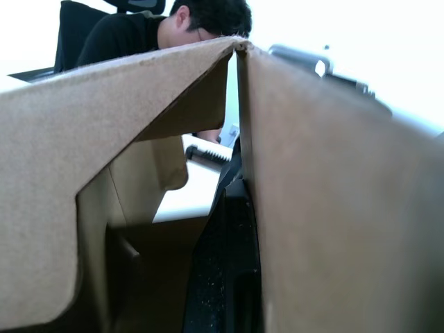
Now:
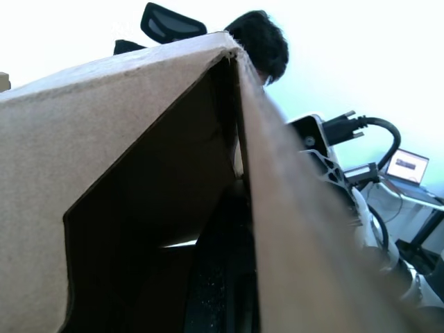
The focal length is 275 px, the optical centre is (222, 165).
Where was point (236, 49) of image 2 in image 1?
on the gripper
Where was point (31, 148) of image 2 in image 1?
moved
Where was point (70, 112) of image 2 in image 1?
moved
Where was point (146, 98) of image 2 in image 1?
moved
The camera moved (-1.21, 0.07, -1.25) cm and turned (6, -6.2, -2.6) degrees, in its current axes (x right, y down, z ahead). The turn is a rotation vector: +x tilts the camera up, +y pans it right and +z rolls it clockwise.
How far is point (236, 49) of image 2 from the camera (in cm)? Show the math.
In image 1: it moves with the camera, so can't triangulate
Depth by eye ~ 6.2 cm
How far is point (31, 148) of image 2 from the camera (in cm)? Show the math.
In image 1: it moved, so can't triangulate
Depth by eye ~ 5.2 cm
